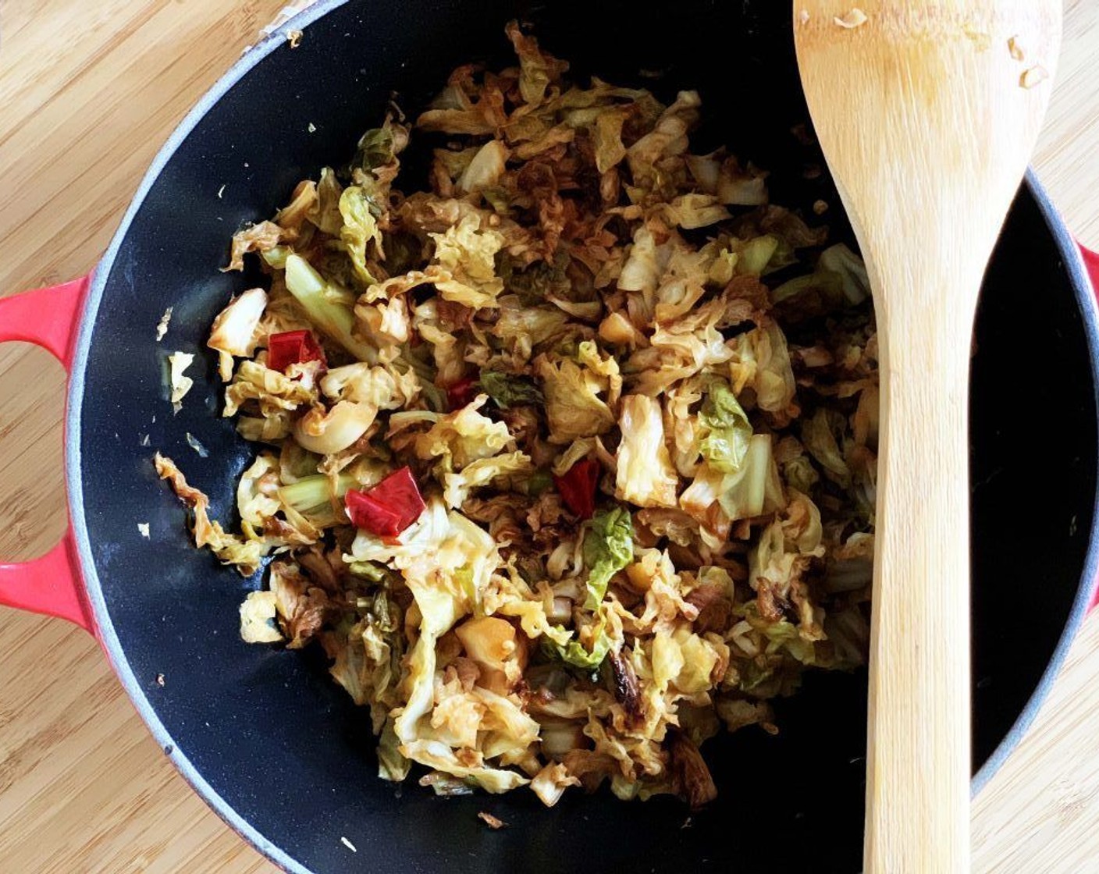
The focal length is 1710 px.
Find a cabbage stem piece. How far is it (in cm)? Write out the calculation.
Position in the image: (325, 307)
Edge pixels: (287, 256), (371, 363)
Size in pixels = sqrt((371 - 287)**2 + (363 - 256)**2) = 136 px
Real size ~ 3.9 cm
Depth = focal length * real size / size in pixels = 1710 * 3.9 / 136 = 49.0 cm
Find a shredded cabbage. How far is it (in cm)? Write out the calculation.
Position in the image: (552, 440)
Edge pixels: (464, 66), (640, 797)
Size in pixels = sqrt((640 - 464)**2 + (797 - 66)**2) = 752 px
Real size ~ 21.5 cm
Depth = focal length * real size / size in pixels = 1710 * 21.5 / 752 = 48.9 cm
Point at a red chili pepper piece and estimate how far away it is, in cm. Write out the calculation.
Position in the image: (387, 505)
Edge pixels: (352, 520), (419, 491)
Size in pixels = sqrt((419 - 352)**2 + (520 - 491)**2) = 73 px
Real size ~ 2.1 cm
Depth = focal length * real size / size in pixels = 1710 * 2.1 / 73 = 49.2 cm
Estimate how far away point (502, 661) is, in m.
0.48
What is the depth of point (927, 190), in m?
0.41
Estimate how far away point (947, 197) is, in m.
0.41
